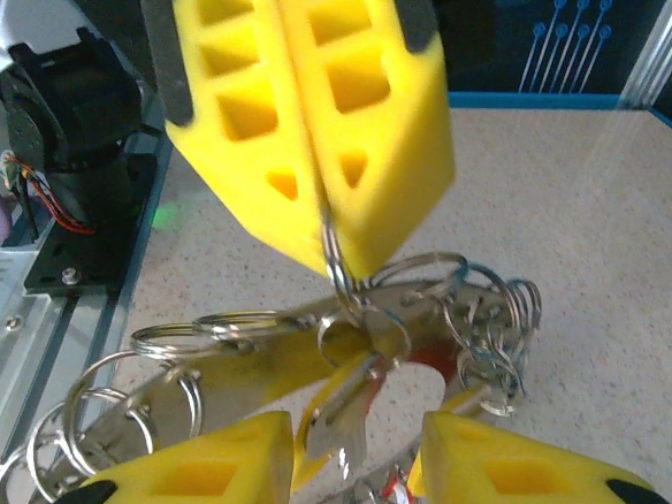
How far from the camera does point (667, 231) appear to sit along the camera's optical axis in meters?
0.463

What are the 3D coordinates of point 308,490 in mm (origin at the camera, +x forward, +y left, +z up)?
(257, 16, -139)

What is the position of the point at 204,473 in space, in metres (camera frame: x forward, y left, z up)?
(0.071, 0.021, -0.035)

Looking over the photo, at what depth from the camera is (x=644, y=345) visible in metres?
0.347

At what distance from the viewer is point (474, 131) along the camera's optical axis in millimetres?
606

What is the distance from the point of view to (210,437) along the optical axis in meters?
0.077

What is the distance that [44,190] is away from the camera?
1.212ft

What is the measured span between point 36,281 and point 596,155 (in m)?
0.635

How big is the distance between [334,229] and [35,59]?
329 mm

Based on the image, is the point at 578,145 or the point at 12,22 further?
the point at 578,145

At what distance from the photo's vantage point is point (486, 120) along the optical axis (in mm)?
636

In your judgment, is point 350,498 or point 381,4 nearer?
point 381,4

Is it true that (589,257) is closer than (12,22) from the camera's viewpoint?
No

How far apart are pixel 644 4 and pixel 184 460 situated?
87.4 cm

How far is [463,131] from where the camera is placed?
1.982ft

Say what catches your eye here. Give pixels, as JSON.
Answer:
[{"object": "thin wire ring", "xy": [333, 259]}]

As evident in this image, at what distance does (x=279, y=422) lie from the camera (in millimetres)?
83

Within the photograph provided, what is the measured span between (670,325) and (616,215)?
154 millimetres
